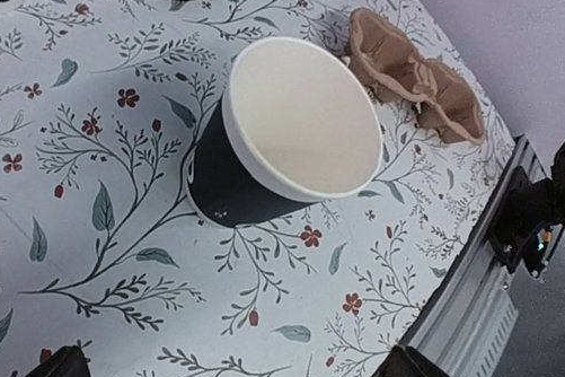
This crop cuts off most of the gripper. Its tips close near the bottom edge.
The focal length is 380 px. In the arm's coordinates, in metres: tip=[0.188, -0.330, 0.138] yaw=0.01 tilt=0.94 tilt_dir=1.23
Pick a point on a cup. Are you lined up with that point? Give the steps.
Cup: pixel (290, 140)
Where the gripper would land if lowered vertically: (140, 351)
Offset right in the image ≈ 0.070 m
Offset up in the image ≈ 0.125 m
Image right, in the arm's axes = (cos(yaw), sin(yaw)) = (cos(0.01), sin(0.01)) = (1.000, 0.010)
Image up, in the arm's axes = (-sin(yaw), cos(yaw)) = (-0.010, 1.000)
Move = offset right × image right + offset up × image up = 0.070 × (1.000, 0.010) + 0.125 × (-0.010, 1.000) = (0.069, 0.126) m
Target = tip + move = (0.188, -0.330) + (0.069, 0.126) = (0.257, -0.204) m
Distance to move = √(0.069² + 0.126²) = 0.144 m
Lined up (within 0.02 m)? 0.144 ≥ 0.02, so no
